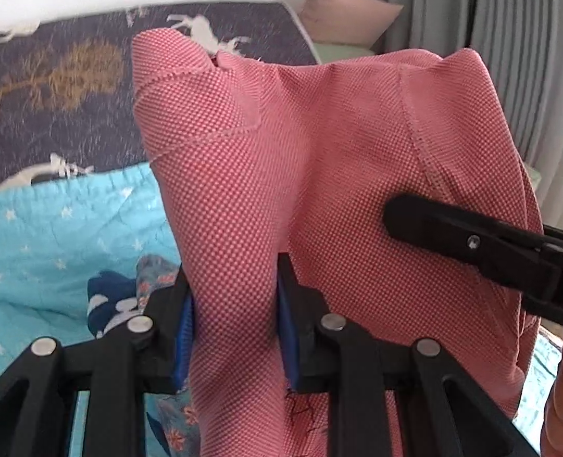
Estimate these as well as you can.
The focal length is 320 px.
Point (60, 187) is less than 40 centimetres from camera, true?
no

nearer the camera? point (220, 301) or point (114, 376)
point (114, 376)

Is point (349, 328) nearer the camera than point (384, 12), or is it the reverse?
point (349, 328)

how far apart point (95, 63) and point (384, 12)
94.9 centimetres

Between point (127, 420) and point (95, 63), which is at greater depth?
point (95, 63)

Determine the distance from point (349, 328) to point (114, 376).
5.9 centimetres

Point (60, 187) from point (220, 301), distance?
54.1 centimetres

